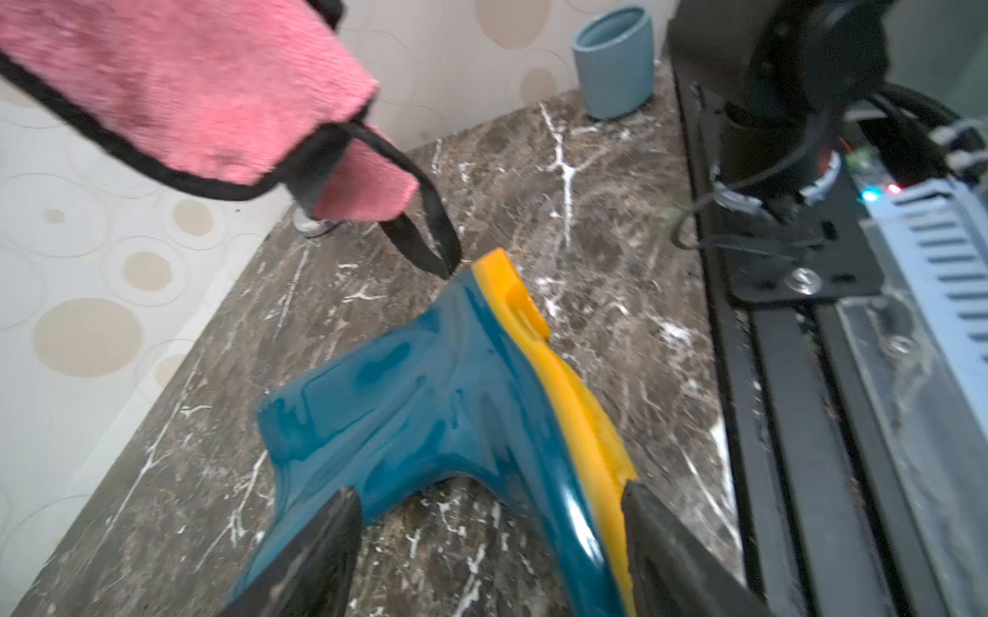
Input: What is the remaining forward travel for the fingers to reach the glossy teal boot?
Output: Around 11.4 cm
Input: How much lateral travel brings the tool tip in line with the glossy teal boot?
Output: 5.4 cm left
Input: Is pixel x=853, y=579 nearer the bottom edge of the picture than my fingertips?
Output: Yes
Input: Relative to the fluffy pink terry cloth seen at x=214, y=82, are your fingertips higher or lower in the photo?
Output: Lower
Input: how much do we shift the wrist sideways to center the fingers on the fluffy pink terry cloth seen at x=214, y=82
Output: 10.8 cm left
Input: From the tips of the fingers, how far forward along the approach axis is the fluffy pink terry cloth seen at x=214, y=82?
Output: Around 9.5 cm
